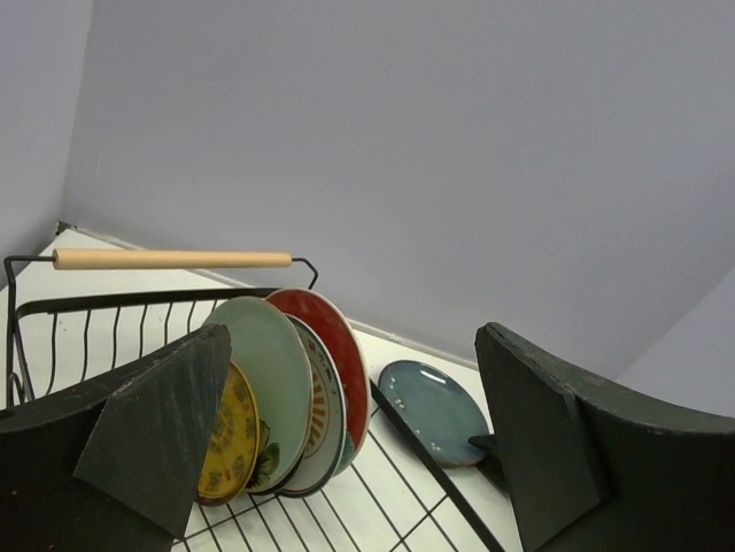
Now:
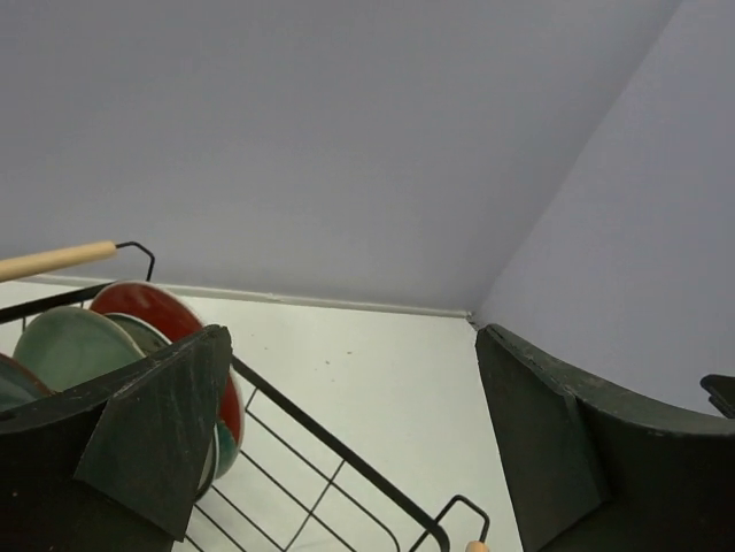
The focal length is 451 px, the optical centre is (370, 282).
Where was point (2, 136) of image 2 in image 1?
[223, 163]
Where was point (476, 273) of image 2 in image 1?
[603, 355]
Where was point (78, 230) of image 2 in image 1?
[253, 245]
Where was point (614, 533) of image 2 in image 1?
on the gripper
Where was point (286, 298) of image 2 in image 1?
[408, 340]
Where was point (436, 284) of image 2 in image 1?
hidden
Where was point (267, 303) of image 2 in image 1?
[390, 340]
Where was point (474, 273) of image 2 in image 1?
[602, 355]
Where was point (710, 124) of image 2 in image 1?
out of view
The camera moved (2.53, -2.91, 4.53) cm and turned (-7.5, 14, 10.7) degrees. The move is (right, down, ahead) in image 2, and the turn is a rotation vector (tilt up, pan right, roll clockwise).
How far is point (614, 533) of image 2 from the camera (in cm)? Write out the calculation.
Match in image 1: it moves with the camera, so can't triangulate
Estimated depth: about 7.2 cm
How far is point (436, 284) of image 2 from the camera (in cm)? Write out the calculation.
Match in image 1: hidden, so can't triangulate
Estimated depth: about 103.7 cm
